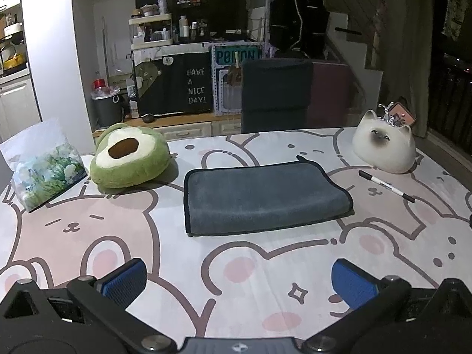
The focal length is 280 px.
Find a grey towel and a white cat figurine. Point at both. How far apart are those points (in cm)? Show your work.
Grey towel: at (264, 198), depth: about 52.9 cm
White cat figurine: at (385, 147), depth: about 60.7 cm
Difference across the image: about 32.7 cm
Depth difference = 60.7 - 52.9 = 7.8 cm
Total distance = sqrt(difference across the image^2 + depth difference^2) = sqrt(32.7^2 + 7.8^2) = 33.6 cm
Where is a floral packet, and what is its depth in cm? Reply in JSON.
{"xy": [46, 171], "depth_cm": 52.3}
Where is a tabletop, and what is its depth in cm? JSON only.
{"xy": [90, 245], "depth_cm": 43.7}
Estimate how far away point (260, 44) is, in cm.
199.9
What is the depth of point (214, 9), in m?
2.052
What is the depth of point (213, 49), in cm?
194.3
